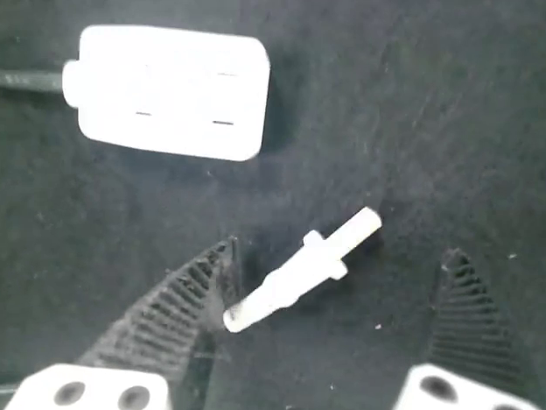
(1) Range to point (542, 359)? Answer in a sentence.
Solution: The depth is 126 millimetres.
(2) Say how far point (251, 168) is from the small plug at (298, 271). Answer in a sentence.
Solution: That's roughly 34 millimetres.
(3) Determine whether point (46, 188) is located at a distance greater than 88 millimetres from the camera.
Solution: Yes.
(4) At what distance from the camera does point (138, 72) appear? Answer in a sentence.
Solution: I'd estimate 100 millimetres.
